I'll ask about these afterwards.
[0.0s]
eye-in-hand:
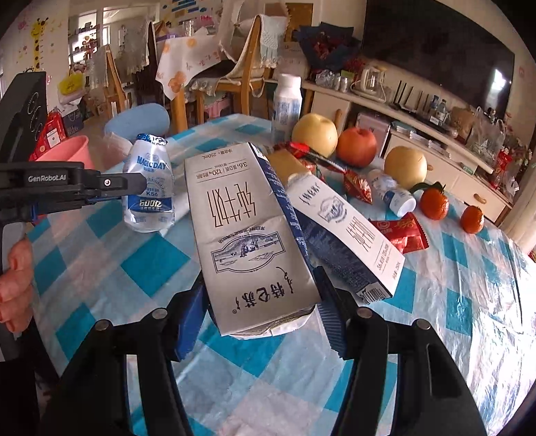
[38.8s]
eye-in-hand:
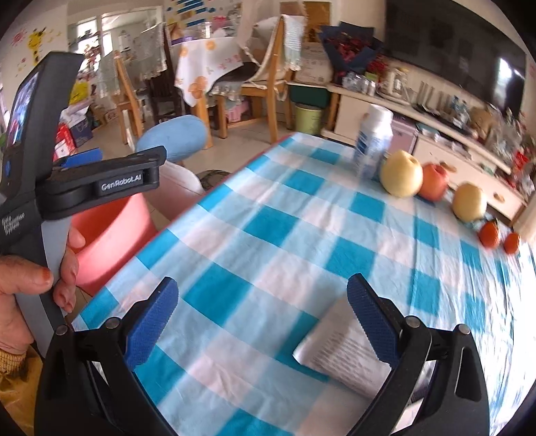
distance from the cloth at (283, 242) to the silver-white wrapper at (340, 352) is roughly 14.5 cm
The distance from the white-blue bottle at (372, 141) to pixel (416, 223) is 15.3 cm.
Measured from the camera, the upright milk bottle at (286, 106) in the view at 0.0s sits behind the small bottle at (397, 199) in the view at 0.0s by 7.7 cm.
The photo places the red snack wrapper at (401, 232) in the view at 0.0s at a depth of 20.8 cm.
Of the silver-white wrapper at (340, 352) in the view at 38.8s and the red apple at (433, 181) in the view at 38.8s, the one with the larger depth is the red apple.
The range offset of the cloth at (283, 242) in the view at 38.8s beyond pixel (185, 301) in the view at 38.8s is 6.0 cm.
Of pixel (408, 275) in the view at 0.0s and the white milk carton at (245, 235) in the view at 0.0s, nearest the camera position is the white milk carton at (245, 235) in the view at 0.0s.
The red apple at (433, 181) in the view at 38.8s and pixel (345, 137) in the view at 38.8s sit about 112.9 cm from each other.
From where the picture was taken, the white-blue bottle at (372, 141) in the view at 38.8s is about 30.3 cm away.
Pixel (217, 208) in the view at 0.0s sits 12.5 cm from the camera.
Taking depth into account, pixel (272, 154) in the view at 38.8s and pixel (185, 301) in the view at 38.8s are 30.7 cm apart.
